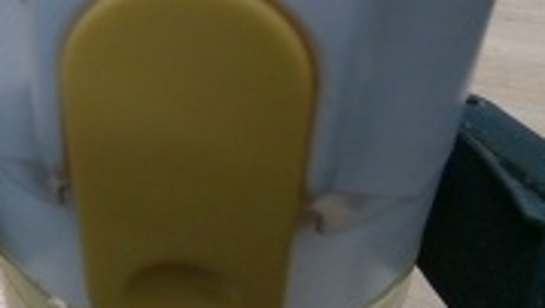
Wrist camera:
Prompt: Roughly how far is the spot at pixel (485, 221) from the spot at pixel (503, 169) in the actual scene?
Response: 0.6 cm

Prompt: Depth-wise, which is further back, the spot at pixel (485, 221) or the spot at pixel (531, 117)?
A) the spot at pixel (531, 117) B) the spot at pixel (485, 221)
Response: A)

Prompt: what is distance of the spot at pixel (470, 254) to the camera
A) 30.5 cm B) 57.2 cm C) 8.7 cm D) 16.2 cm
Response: C)

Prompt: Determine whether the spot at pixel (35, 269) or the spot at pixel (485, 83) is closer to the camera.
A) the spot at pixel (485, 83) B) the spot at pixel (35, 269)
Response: B)

